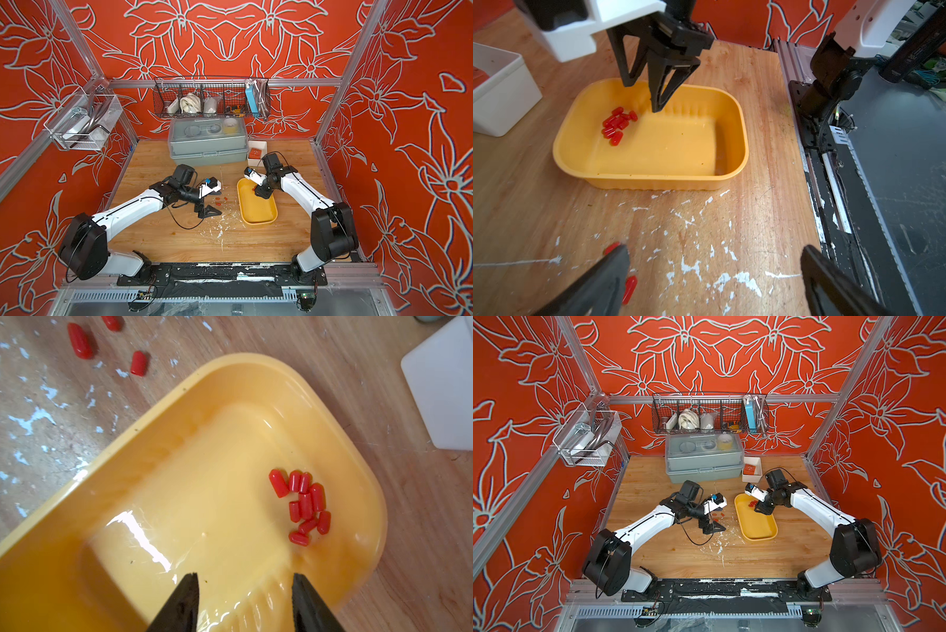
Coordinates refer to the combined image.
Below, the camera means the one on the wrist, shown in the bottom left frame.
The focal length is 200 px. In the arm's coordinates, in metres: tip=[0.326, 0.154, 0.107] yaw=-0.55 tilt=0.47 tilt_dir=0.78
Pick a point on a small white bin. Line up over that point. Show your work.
Small white bin: pixel (450, 392)
Where the gripper would land: (239, 531)
Gap right in the image ≈ 0.177 m
Gap up in the image ≈ 0.115 m
Image right, in the arm's axes = (cos(yaw), sin(yaw)) = (cos(-0.55), sin(-0.55)) = (0.853, -0.523)
Image up, in the arm's axes = (-sin(yaw), cos(yaw)) = (0.523, 0.853)
Move = gap right · image right + gap up · image up = 0.177 · (0.853, -0.523) + 0.115 · (0.523, 0.853) = (0.211, 0.006) m
Target = tip + move = (0.326, 0.154) + (0.211, 0.006) = (0.537, 0.160) m
Distance to move = √(0.211² + 0.006²) = 0.211 m
Lined up to begin with (within 0.02 m)? 0.211 ≥ 0.02, so no
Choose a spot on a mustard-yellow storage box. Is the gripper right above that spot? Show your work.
Mustard-yellow storage box: pixel (187, 485)
Where the gripper would land: (239, 531)
Gap right in the image ≈ -0.047 m
Gap up in the image ≈ 0.040 m
Image right, in the arm's axes = (cos(yaw), sin(yaw)) = (cos(-0.55), sin(-0.55)) = (0.853, -0.523)
Image up, in the arm's axes = (-sin(yaw), cos(yaw)) = (0.523, 0.853)
Move = gap right · image right + gap up · image up = -0.047 · (0.853, -0.523) + 0.040 · (0.523, 0.853) = (-0.019, 0.059) m
Target = tip + move = (0.326, 0.154) + (-0.019, 0.059) = (0.307, 0.213) m
Distance to move = √((-0.019)² + 0.059²) = 0.062 m
Lined up (within 0.02 m)? 0.062 ≥ 0.02, so no
